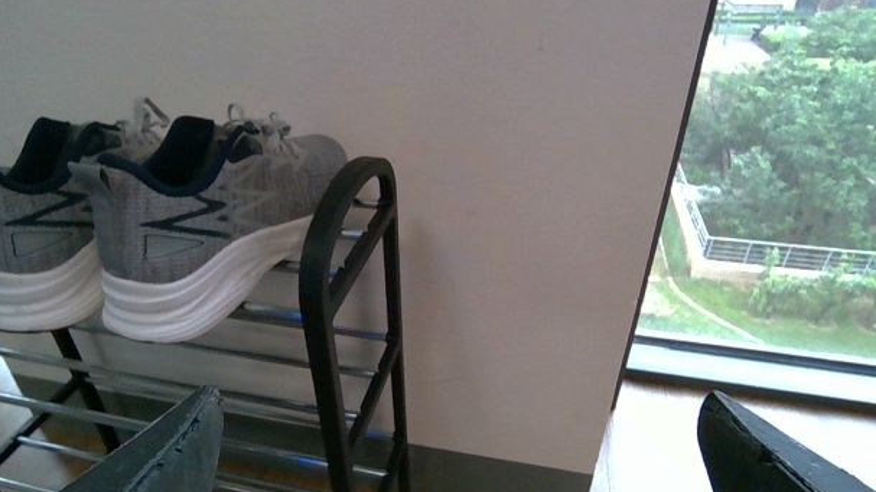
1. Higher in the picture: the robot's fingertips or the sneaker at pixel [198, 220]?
the sneaker at pixel [198, 220]
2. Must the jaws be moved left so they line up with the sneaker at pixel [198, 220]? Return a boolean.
true
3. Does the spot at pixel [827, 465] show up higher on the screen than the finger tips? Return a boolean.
false
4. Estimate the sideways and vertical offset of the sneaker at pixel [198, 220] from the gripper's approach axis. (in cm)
14 to the left and 8 down
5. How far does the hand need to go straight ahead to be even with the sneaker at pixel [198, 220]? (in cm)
25
